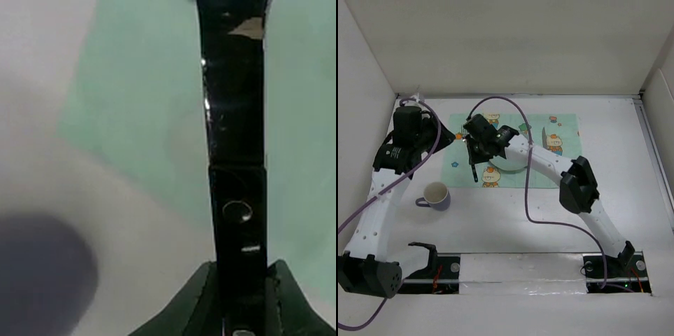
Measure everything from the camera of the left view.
Which one's nearer, pixel column 79, row 181 or the fork at pixel column 234, row 66? Answer: the fork at pixel column 234, row 66
From this vantage point, how far off is pixel column 242, row 148 in metres? Answer: about 0.114 m
How far away does pixel column 130, row 328 sit from the point where this was shot in metres? Answer: about 0.294 m
